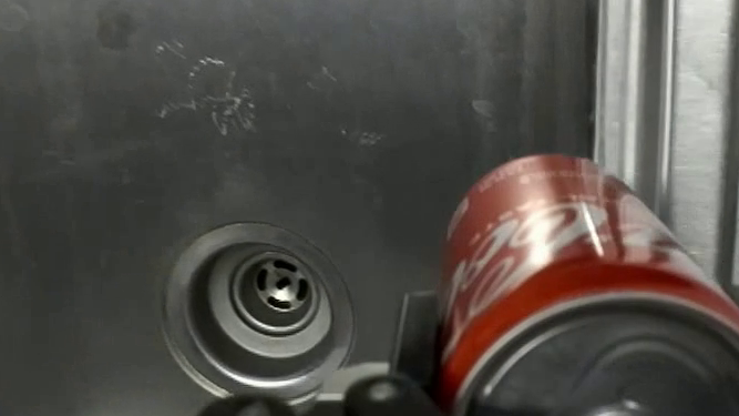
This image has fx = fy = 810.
Give the depth of the can at 550,237 relative to the camera.
=> approximately 143 mm
What's the distance from my viewpoint to point 209,61?
=> approximately 430 mm
Please tell me the depth of point 11,288 as seen from the camera.
=> approximately 476 mm
Give me the direct distance from point 382,411 to the can at 550,237.
=> approximately 46 mm
